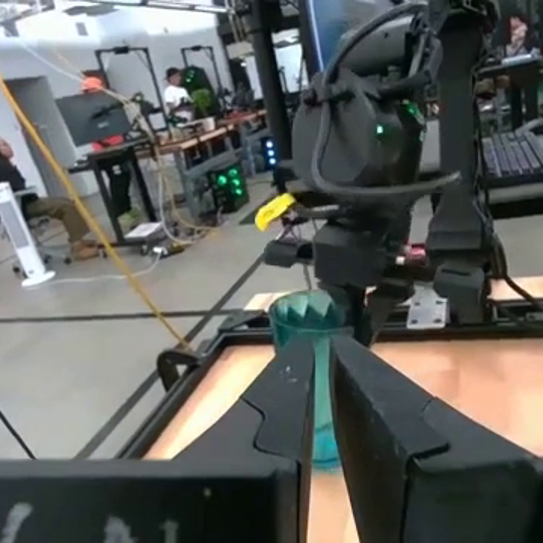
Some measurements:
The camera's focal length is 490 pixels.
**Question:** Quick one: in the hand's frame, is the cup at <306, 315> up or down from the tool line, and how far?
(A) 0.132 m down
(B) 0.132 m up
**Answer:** A

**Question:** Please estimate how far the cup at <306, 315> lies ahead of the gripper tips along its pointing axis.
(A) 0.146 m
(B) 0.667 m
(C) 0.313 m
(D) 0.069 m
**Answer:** C

